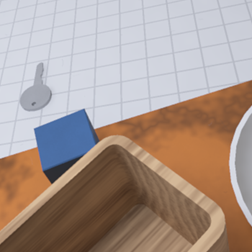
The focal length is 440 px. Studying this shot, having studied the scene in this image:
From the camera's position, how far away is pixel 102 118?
1.132 ft

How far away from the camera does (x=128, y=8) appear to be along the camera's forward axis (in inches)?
16.62

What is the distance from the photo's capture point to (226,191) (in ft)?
0.931

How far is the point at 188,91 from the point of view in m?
0.341

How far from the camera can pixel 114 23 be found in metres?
0.413

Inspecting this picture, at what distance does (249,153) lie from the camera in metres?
0.269
